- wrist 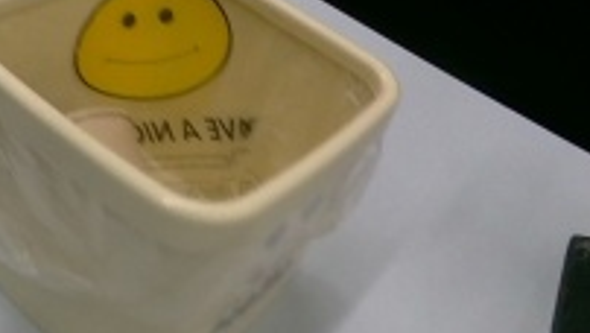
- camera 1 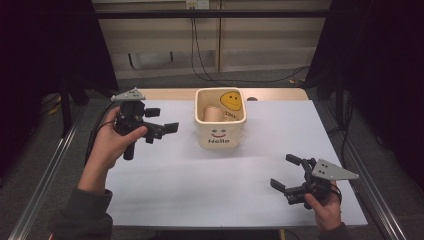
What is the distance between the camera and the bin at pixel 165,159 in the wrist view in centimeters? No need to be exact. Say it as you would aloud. thirty-eight centimetres
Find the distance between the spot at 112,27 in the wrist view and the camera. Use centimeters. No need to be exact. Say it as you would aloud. thirty-four centimetres
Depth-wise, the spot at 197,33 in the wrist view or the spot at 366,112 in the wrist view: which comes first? the spot at 366,112 in the wrist view
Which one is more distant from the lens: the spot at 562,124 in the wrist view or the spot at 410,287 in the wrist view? the spot at 562,124 in the wrist view
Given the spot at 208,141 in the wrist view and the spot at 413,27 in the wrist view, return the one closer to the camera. the spot at 208,141 in the wrist view
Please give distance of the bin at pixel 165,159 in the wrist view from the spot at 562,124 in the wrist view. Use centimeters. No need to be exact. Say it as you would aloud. ninety-one centimetres
